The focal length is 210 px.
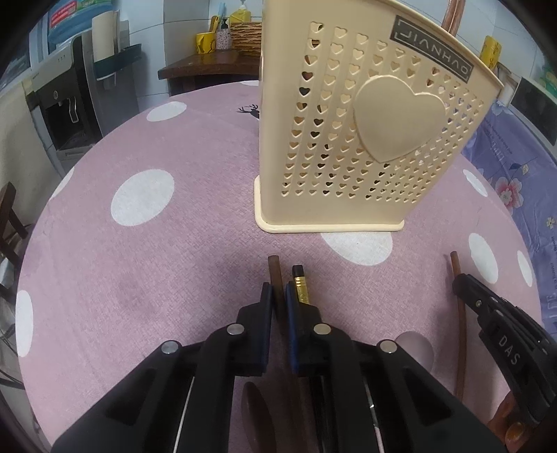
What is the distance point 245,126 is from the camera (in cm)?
24.2

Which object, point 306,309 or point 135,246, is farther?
point 135,246

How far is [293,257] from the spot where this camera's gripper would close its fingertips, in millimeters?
27

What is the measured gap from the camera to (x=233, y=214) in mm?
162

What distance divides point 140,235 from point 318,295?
140mm

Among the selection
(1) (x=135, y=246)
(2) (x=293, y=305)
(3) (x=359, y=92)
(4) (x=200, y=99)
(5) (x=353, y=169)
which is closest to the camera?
(3) (x=359, y=92)

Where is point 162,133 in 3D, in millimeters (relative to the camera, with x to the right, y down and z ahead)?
(-152, -131, 225)

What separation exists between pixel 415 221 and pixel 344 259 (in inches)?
3.86

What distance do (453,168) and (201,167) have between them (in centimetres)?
39.6

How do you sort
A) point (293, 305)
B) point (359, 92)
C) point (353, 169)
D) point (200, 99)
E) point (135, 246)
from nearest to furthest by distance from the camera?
point (359, 92) → point (293, 305) → point (353, 169) → point (135, 246) → point (200, 99)

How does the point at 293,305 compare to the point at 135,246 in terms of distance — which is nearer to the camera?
the point at 293,305

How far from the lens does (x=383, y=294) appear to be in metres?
0.14

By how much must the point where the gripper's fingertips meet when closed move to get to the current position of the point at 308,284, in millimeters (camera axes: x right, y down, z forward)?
(19, -2, 6)

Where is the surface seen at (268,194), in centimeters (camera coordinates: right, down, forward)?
(-0.6, -2.4, 13.0)

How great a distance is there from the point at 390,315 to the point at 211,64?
2.398ft

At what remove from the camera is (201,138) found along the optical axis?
0.22 m

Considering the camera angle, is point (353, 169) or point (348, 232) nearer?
point (353, 169)

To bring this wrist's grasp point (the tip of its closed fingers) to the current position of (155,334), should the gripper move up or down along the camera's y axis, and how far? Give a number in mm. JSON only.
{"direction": "down", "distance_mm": 28}

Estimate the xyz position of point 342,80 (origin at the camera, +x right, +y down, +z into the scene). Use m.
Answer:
(0.025, -0.061, 0.066)

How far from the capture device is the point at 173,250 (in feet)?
0.46

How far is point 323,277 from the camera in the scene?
140mm

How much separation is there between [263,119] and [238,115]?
0.21 metres

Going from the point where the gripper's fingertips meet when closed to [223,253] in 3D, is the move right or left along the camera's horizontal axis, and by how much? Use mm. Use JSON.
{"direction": "left", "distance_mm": 38}

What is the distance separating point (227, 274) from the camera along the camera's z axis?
0.442 feet

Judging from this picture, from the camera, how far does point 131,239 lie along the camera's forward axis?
139 millimetres

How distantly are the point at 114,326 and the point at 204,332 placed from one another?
6.8 centimetres

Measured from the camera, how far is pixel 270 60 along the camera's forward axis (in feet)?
0.20
